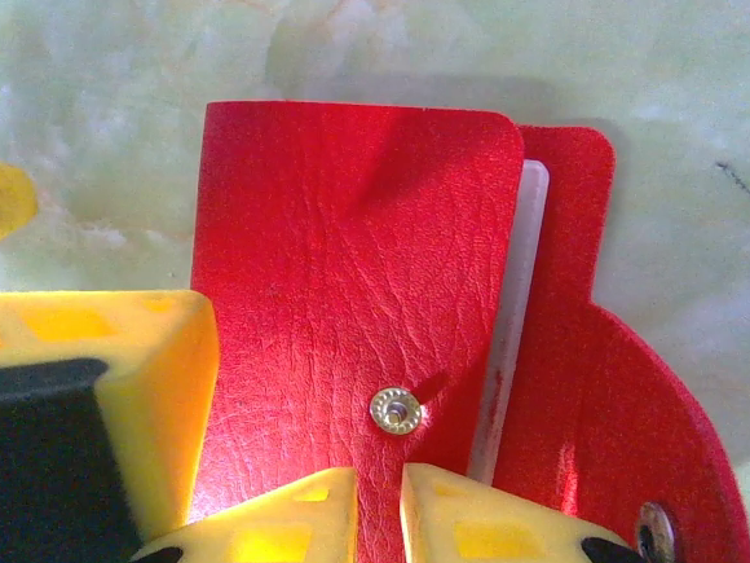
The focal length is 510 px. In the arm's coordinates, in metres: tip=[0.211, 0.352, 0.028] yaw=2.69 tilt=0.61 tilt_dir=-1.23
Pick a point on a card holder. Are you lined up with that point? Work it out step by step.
Card holder: pixel (343, 265)
Where the gripper would land if it went straight down: (385, 487)
Offset right in the picture ~ -0.006 m
Offset up in the picture ~ 0.042 m
Picture right, in the arm's axes = (cos(yaw), sin(yaw)) = (cos(2.69), sin(2.69)) = (-0.900, 0.436)
Picture up, in the arm's axes = (-sin(yaw), cos(yaw)) = (-0.436, -0.900)
Move = offset right * picture right + offset up * picture up = -0.006 * (-0.900, 0.436) + 0.042 * (-0.436, -0.900) = (-0.013, -0.040) m
Goal = tip + move = (0.211, 0.352) + (-0.013, -0.040) = (0.198, 0.312) m
Distance to move = sqrt((-0.013)**2 + (-0.040)**2) = 0.042 m
Lined up (within 0.02 m)? 0.042 >= 0.02, so no
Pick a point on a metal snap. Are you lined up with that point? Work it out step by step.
Metal snap: pixel (396, 409)
Where the gripper would land if it went straight down: (385, 487)
Offset right in the picture ~ 0.003 m
Offset up in the picture ~ 0.016 m
Picture right, in the arm's axes = (cos(yaw), sin(yaw)) = (cos(2.69), sin(2.69)) = (-0.900, 0.436)
Picture up, in the arm's axes = (-sin(yaw), cos(yaw)) = (-0.436, -0.900)
Move = offset right * picture right + offset up * picture up = 0.003 * (-0.900, 0.436) + 0.016 * (-0.436, -0.900) = (-0.010, -0.013) m
Goal = tip + move = (0.211, 0.352) + (-0.010, -0.013) = (0.201, 0.339) m
Distance to move = sqrt((-0.010)**2 + (-0.013)**2) = 0.016 m
Lined up (within 0.02 m)? 0.016 < 0.02, so yes
